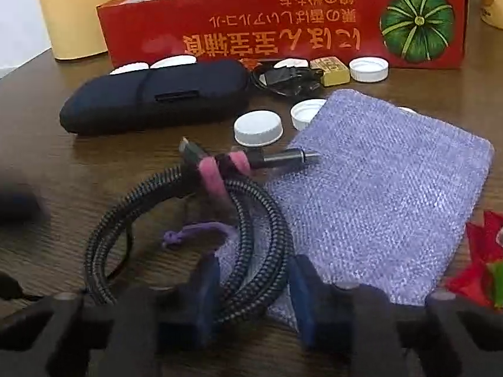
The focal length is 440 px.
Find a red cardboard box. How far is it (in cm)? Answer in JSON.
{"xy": [286, 7], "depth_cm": 33.1}
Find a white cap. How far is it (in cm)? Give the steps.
Pixel: (259, 127)
Edge pixels: (234, 132), (281, 124)
Span in pixels = sqrt((281 - 234)**2 + (132 - 124)**2) = 48 px
Real span ~ 2.9 cm
Depth = focal length * real span / span in pixels = 440 * 2.9 / 48 = 26.6 cm
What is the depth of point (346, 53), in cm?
34.1
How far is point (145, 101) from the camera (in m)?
0.290
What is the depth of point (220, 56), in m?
0.375
